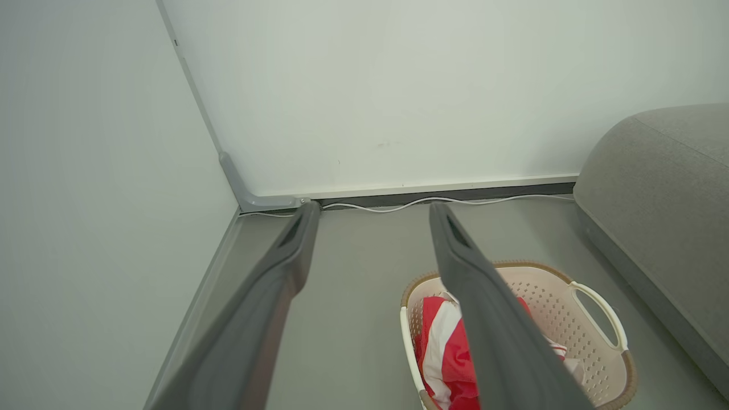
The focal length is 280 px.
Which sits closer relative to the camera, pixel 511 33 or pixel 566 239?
pixel 511 33

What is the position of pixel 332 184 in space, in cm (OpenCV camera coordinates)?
(-8.4, -3.9, 73.8)

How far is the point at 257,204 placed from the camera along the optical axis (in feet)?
2.319

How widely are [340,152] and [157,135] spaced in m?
0.369

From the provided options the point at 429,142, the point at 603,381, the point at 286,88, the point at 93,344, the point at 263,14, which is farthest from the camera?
the point at 429,142

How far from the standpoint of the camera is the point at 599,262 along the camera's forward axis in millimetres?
587

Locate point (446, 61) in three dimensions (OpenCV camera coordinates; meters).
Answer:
(0.170, -0.284, 0.567)

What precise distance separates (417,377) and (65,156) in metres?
0.473

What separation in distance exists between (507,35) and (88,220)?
2.448ft

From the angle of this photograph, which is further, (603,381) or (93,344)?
(603,381)

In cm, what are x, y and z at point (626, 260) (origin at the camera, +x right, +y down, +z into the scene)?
(48.4, 11.4, 49.3)

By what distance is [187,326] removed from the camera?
477 millimetres

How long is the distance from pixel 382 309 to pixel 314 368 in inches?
6.23

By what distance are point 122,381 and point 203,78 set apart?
1.742ft

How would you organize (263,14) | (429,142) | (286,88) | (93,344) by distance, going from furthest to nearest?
(429,142)
(286,88)
(263,14)
(93,344)

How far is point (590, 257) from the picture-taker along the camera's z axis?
0.600m

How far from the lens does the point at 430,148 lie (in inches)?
27.14

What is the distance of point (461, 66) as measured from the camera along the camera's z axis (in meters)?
0.574

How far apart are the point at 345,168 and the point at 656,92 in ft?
2.517

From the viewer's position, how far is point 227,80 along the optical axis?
56.1 centimetres

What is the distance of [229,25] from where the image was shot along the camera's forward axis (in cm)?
50.3

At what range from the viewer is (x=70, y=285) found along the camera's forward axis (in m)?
0.290

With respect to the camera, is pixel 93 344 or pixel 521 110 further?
pixel 521 110
